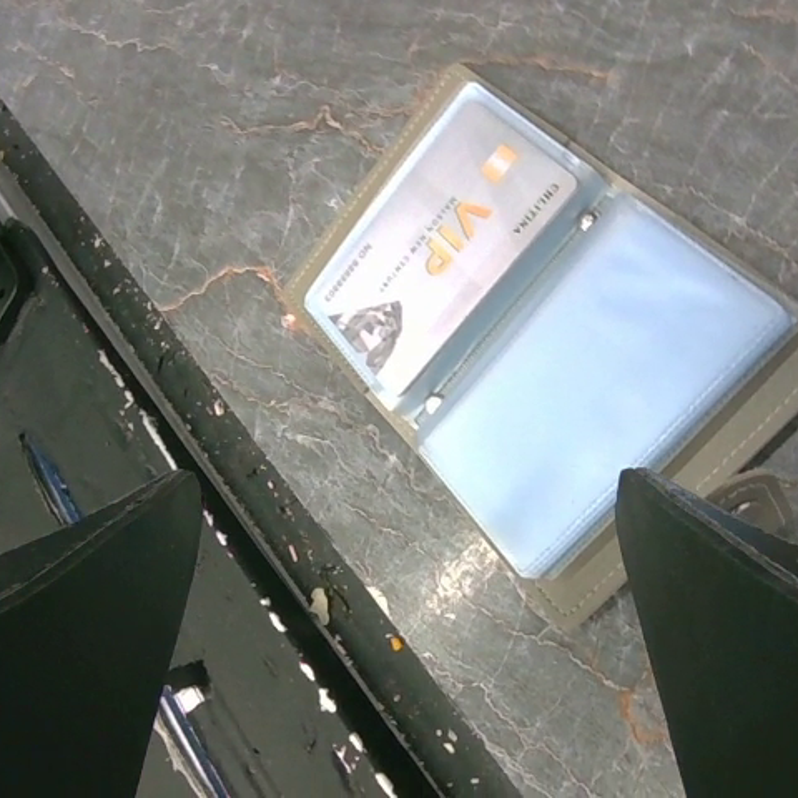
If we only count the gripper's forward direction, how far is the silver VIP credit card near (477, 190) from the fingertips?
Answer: About 11.1 centimetres
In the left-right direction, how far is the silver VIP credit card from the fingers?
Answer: Right: 2.1 centimetres
